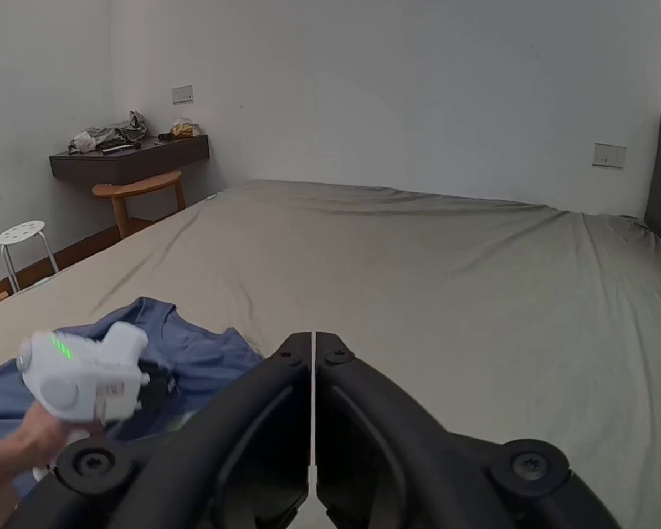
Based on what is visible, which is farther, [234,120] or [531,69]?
[234,120]

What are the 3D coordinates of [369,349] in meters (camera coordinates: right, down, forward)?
(0.069, 0.153, 0.556)

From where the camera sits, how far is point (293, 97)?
4.259 ft

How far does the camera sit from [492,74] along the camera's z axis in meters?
0.966

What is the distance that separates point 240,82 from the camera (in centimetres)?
134.9

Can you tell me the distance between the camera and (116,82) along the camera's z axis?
164.5 cm

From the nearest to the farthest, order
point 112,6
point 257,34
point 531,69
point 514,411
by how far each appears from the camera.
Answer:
point 514,411 → point 531,69 → point 257,34 → point 112,6

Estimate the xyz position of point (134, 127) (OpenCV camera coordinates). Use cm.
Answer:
(-118.8, -77.9, 151.8)

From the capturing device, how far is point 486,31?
888 mm

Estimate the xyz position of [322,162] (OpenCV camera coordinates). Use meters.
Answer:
(-0.034, -0.472, 1.404)

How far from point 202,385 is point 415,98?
1220 mm

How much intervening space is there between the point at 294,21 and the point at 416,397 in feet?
4.839

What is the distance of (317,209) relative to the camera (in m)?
1.150

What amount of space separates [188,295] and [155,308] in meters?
0.086

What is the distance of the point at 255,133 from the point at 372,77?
2.138 feet

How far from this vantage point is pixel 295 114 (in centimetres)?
133.7

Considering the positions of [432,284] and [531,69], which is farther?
[531,69]

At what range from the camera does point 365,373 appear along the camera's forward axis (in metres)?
0.089

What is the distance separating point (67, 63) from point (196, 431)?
8.107 ft

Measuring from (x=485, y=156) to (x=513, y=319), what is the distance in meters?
0.816

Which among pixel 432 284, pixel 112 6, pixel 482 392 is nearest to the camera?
pixel 482 392

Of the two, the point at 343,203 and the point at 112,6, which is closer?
the point at 343,203

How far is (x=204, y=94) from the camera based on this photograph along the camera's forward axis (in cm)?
144.9
